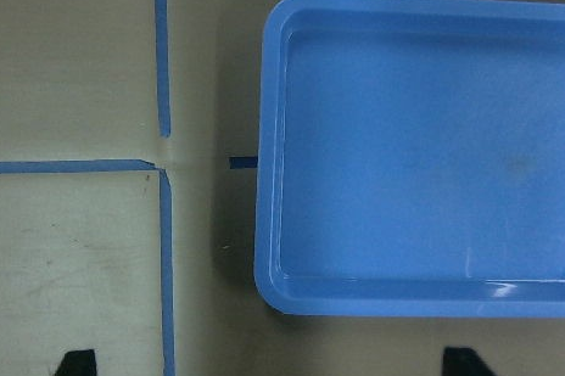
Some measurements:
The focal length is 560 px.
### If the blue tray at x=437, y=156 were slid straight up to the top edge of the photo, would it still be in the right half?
Yes.

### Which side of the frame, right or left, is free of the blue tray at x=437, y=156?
Left.

